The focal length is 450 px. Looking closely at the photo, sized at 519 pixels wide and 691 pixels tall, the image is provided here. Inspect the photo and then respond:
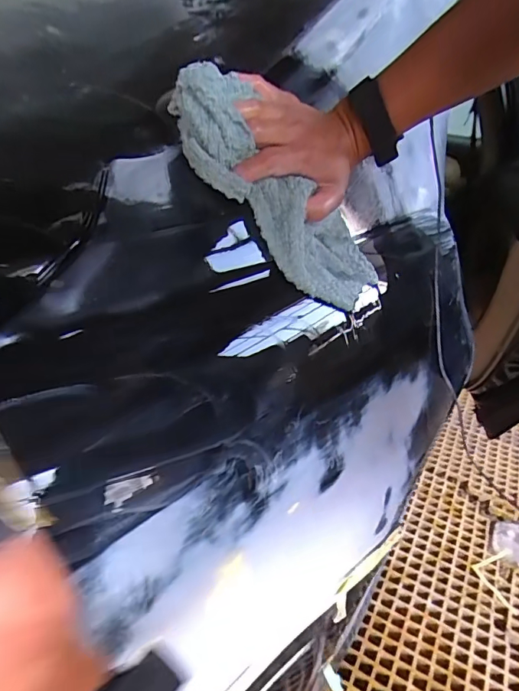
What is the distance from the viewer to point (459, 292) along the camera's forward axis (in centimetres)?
67.4

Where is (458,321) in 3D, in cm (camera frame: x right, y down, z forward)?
(30.4, -3.7, 69.0)

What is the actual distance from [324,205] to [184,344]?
18.6cm

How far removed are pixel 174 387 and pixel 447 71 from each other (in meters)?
0.341

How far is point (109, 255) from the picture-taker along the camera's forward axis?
296 millimetres

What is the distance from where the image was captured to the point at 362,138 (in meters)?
0.416

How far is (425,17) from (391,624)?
0.774 m

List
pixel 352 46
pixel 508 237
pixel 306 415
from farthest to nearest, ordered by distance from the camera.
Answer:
1. pixel 508 237
2. pixel 352 46
3. pixel 306 415

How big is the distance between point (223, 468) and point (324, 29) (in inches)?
19.68

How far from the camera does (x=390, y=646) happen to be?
0.339 m

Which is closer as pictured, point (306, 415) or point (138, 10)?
point (306, 415)

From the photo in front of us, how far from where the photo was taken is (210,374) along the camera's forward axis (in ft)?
1.056

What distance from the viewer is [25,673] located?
0.175 meters

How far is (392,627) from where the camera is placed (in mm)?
355

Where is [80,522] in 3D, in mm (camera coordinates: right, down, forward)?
(-101, 100, 248)

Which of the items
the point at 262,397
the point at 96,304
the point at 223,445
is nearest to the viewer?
the point at 96,304

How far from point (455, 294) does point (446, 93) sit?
13.06 inches

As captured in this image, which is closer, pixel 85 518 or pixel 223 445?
pixel 85 518

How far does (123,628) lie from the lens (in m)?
0.278

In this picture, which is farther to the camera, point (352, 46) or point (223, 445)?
point (352, 46)

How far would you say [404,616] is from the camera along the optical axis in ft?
1.211

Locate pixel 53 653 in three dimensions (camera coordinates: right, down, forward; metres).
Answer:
(-0.087, 0.130, 0.184)

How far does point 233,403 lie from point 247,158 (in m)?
0.200
